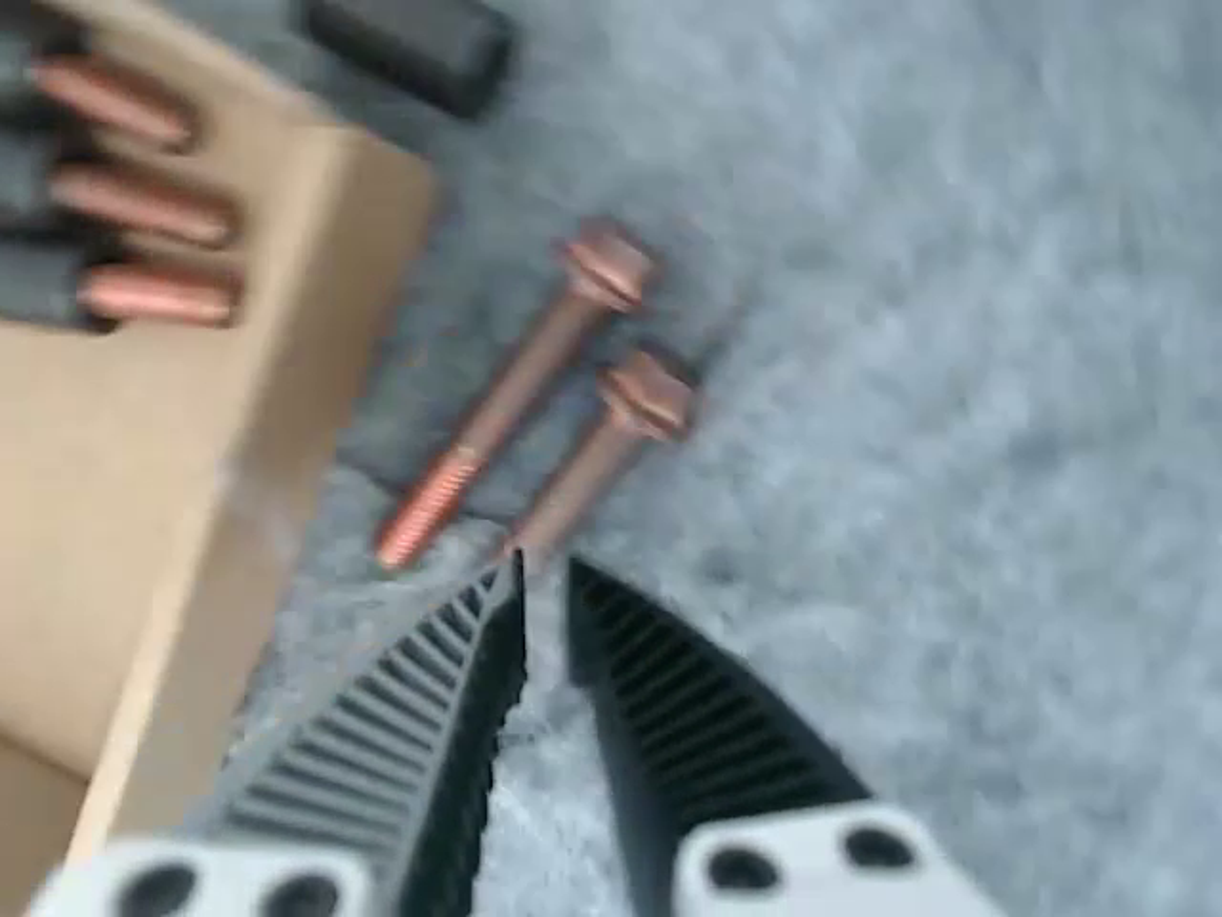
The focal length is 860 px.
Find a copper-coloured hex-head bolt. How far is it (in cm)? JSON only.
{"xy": [608, 266], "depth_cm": 14.8}
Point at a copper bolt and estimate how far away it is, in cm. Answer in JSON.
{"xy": [107, 94], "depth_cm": 14.0}
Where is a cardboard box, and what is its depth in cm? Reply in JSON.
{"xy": [167, 449], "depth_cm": 17.2}
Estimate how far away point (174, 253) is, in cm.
15.6
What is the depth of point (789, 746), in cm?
8.9
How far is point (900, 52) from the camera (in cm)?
14.4
